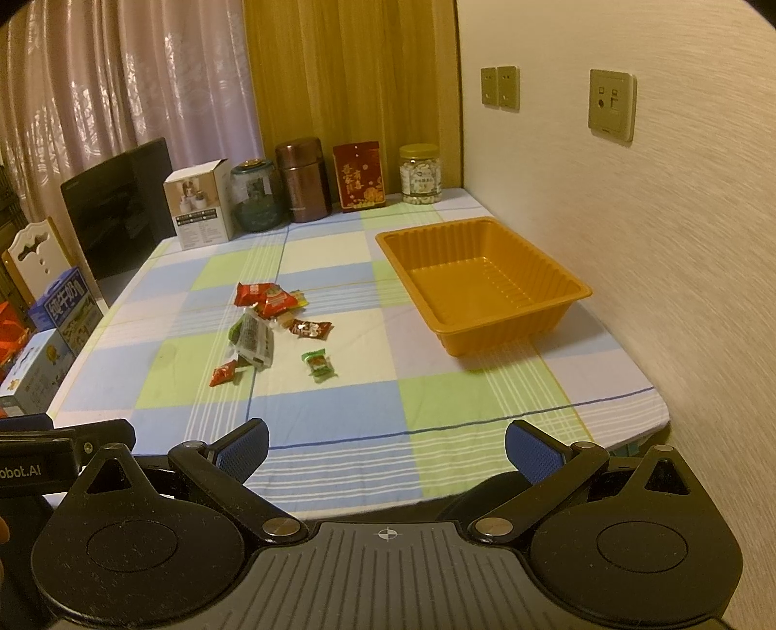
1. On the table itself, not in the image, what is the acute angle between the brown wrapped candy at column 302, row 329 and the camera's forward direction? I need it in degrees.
81°
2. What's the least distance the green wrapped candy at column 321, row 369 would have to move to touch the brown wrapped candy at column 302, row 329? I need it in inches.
1.6in
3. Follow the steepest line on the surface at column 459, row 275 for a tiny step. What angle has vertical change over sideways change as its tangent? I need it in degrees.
1°
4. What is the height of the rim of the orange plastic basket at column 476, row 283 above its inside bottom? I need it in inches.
2.5in
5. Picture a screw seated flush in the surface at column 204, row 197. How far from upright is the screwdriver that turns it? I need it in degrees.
89°
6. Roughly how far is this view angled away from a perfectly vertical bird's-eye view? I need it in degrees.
54°
